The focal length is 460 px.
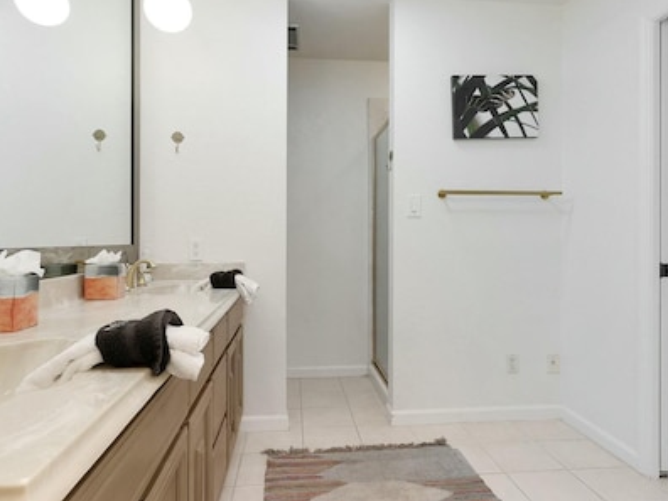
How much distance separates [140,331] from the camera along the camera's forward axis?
31.6 inches

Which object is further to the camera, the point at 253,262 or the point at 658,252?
the point at 253,262

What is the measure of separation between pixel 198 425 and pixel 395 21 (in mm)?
2288

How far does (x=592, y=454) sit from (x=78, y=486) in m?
2.35

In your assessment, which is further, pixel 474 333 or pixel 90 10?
pixel 474 333

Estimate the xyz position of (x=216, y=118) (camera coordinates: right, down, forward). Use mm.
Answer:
(-623, -705, 2445)

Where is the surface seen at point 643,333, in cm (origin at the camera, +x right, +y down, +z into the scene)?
(137, 36, 199)

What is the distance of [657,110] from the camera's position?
1.95 m

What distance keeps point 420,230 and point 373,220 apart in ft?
3.10

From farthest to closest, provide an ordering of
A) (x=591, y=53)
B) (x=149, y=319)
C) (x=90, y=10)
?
1. (x=591, y=53)
2. (x=90, y=10)
3. (x=149, y=319)

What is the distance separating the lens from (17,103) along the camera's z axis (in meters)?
1.40

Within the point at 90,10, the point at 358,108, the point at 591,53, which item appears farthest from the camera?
the point at 358,108

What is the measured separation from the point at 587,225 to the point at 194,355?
2241mm

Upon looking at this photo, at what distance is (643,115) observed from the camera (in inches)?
77.9

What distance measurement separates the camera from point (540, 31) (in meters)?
2.61

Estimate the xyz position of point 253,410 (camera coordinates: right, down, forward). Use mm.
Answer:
(-431, 868, 2512)

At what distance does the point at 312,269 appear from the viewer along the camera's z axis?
137 inches

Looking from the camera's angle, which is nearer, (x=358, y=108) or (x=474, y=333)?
(x=474, y=333)

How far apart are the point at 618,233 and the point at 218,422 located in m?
1.96

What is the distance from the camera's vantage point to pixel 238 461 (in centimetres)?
215

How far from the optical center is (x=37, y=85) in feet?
4.95

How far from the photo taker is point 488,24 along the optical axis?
2.58 metres

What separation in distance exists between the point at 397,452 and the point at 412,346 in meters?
0.58
